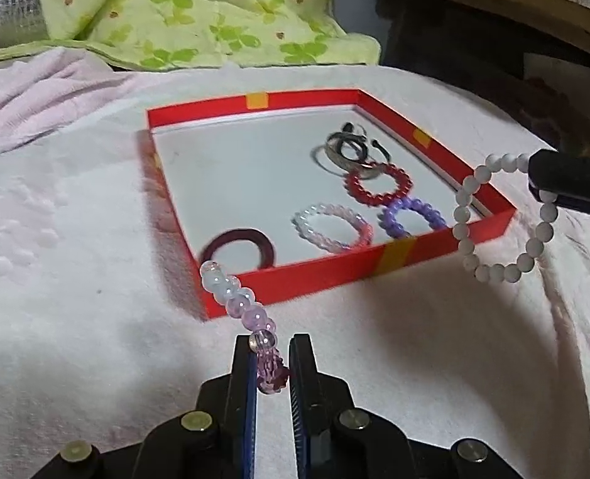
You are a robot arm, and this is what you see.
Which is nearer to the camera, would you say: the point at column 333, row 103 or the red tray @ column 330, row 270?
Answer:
the red tray @ column 330, row 270
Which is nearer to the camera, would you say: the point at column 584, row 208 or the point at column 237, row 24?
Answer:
the point at column 584, row 208
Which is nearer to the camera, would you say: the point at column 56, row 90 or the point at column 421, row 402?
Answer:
the point at column 421, row 402
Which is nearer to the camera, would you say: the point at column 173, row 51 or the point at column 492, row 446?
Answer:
the point at column 492, row 446
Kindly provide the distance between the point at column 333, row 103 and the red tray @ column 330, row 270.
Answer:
29.8 centimeters
